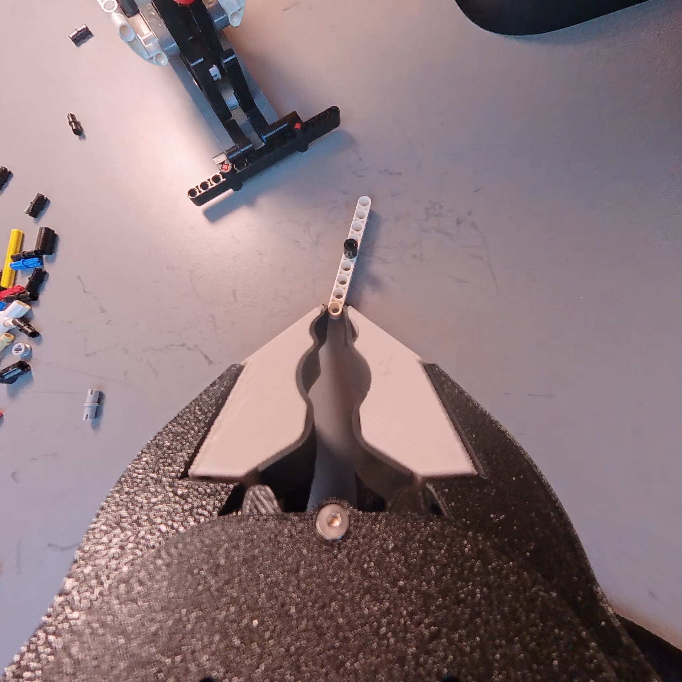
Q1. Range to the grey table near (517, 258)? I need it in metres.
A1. 0.152 m

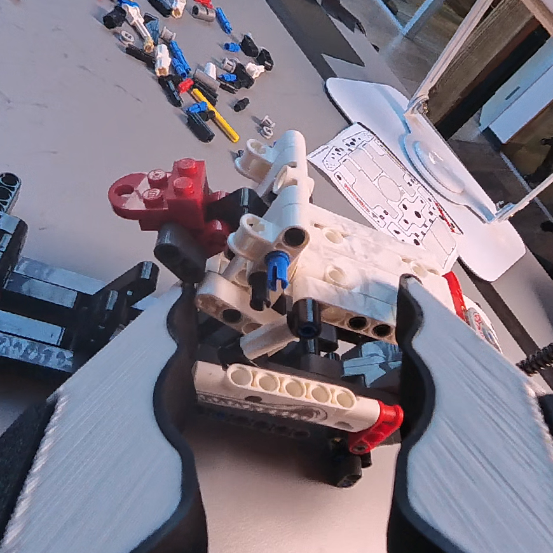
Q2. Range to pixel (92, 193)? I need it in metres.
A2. 0.228 m

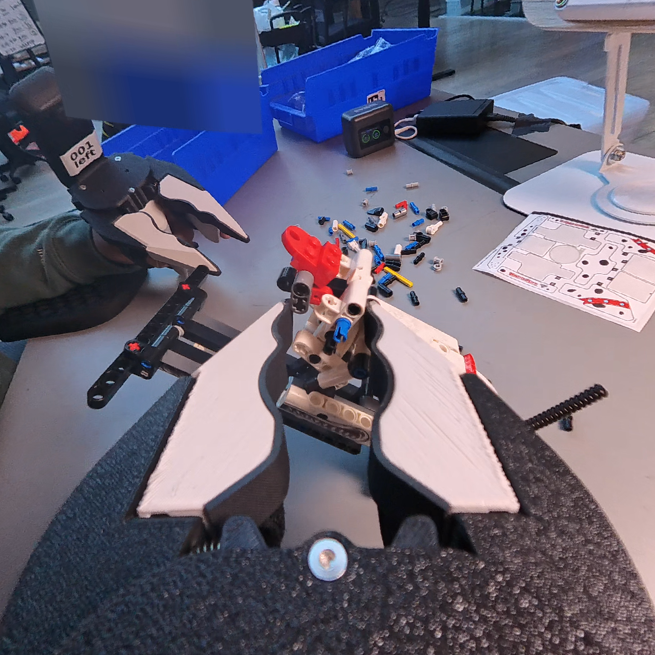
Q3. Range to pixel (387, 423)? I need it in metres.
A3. 0.079 m

